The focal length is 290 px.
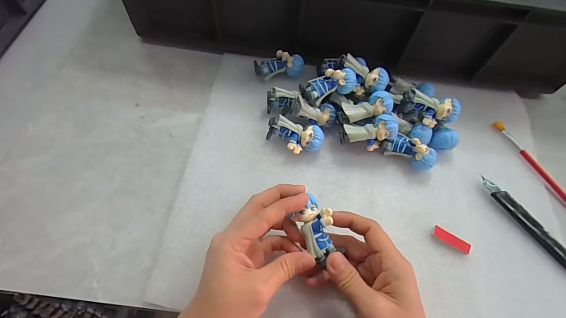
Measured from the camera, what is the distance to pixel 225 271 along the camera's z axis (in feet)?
0.705

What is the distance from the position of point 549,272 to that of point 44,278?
0.474m

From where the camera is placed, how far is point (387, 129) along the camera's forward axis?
311mm

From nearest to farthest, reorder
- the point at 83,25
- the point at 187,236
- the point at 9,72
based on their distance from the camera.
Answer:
the point at 187,236
the point at 9,72
the point at 83,25

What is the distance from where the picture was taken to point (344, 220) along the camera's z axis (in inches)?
9.94

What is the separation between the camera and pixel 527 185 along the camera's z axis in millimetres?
333

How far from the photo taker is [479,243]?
29.8cm

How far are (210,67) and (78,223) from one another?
238 mm

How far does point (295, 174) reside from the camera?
32.4cm

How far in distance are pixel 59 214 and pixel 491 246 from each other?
0.433m

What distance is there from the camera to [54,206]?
0.960 ft

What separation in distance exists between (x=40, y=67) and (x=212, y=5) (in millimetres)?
242

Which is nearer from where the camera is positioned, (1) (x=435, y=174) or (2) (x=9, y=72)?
(1) (x=435, y=174)

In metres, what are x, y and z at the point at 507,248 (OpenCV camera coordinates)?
(0.226, 0.091, 0.295)

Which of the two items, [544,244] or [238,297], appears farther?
[544,244]

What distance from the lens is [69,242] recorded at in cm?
27.8

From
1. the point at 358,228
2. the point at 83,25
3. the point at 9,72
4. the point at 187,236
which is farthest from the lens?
the point at 83,25

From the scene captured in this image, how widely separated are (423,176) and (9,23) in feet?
1.878

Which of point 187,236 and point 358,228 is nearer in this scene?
point 358,228

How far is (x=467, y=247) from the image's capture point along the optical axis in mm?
290

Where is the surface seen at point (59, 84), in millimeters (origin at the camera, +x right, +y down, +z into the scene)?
(-280, -93, 365)

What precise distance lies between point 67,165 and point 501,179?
18.96 inches

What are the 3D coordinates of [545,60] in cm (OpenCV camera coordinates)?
(32.6, -12.2, 36.3)
